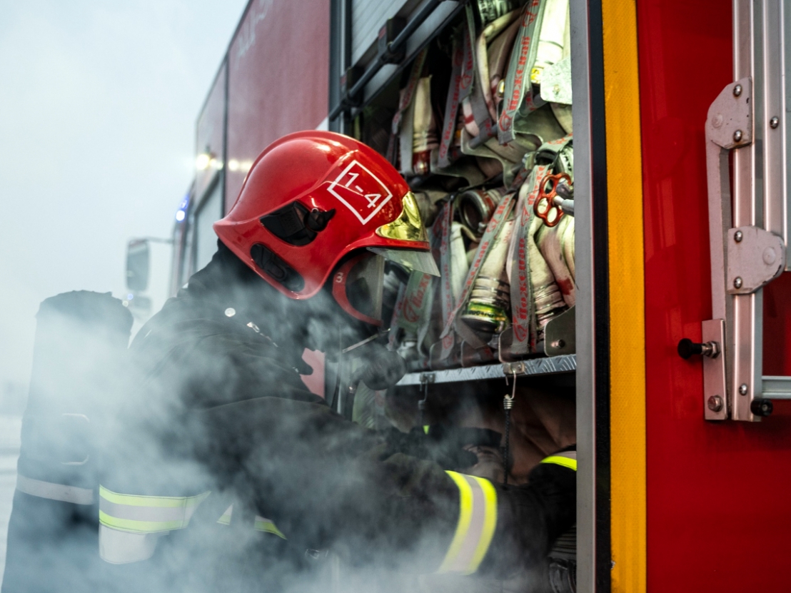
[request] Check whether the width of the silver reflective stripe @ x=54, y=491 is under 0.2 ft. Answer yes or no.
[reply] Yes
[request] Depth to the metal shelf, please. Reply in plain English.
[reply] Around 4.5 ft.
[request] How long would a straight line from the chrome hinge plate @ x=752, y=259 to the yellow reflective stripe on sleeve @ x=145, y=511 be? Reply in plain English.
[reply] Estimated: 2.7 ft.
